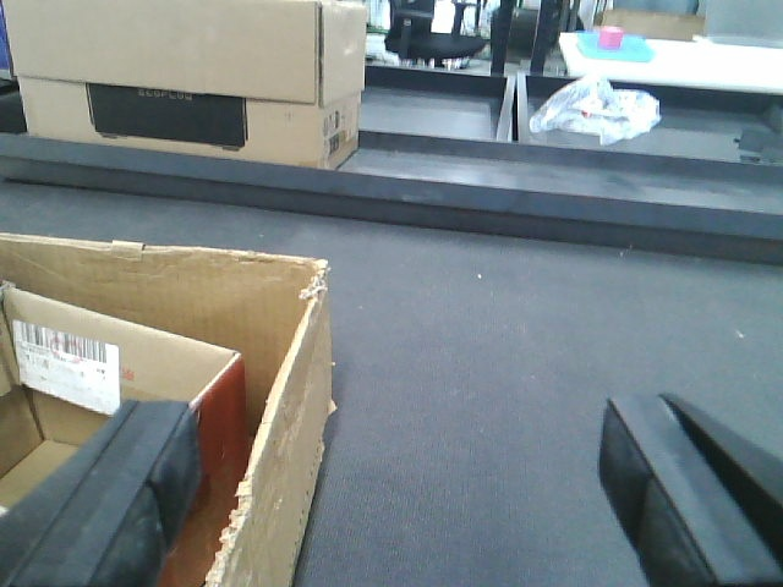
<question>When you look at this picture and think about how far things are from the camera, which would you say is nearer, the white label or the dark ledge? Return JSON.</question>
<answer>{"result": "white label"}</answer>
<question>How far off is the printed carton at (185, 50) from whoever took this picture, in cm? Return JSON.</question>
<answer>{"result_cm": 81.1}</answer>
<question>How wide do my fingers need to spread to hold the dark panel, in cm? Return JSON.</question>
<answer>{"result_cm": 7.2}</answer>
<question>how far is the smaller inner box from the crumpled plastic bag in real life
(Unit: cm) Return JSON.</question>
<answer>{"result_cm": 126.7}</answer>
